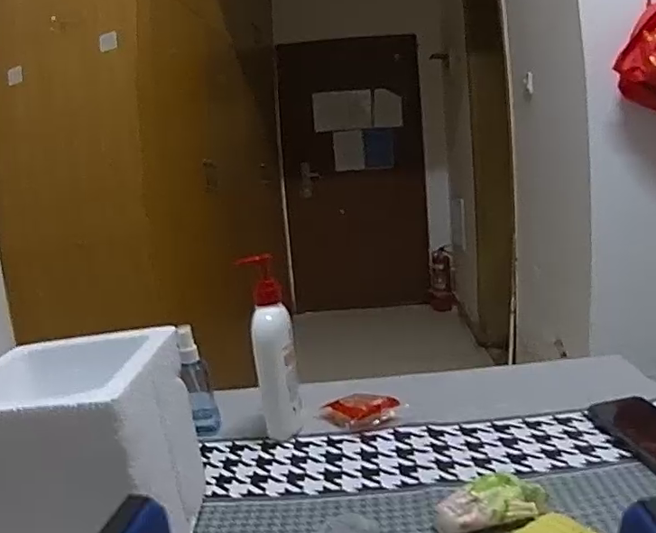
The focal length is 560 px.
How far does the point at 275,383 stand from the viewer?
574 millimetres

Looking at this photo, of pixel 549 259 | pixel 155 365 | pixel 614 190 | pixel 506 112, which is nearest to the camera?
pixel 155 365

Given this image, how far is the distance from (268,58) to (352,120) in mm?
776

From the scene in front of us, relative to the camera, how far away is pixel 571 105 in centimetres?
147.6

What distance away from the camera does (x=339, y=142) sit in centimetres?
403.8

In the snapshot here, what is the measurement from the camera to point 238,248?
273.1 centimetres

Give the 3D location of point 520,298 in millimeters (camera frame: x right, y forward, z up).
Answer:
(798, 2208, -122)

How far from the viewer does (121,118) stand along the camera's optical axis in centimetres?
155.8

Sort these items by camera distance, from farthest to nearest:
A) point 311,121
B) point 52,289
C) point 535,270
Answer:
1. point 311,121
2. point 535,270
3. point 52,289

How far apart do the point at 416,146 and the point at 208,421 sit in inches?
142.59

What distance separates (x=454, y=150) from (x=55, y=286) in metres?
2.72

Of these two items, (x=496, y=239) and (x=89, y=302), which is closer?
(x=89, y=302)

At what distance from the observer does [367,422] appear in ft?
1.92

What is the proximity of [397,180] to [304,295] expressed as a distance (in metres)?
1.11

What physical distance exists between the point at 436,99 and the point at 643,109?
2.71 m

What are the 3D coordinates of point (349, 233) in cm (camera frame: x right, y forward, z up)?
(15.9, 413.4, 25.0)

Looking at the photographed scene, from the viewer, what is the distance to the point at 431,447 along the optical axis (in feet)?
1.75

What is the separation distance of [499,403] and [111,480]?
45.9cm

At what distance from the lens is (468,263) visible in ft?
10.88

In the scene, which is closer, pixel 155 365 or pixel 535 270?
pixel 155 365

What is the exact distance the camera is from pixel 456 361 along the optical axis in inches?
114.51

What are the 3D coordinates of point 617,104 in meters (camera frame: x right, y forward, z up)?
(0.781, 1.341, 0.477)

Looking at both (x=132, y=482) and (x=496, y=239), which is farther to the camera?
(x=496, y=239)
